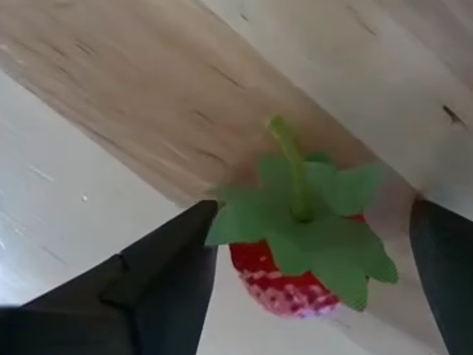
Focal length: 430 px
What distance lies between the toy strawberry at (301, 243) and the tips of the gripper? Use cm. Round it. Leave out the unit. 2
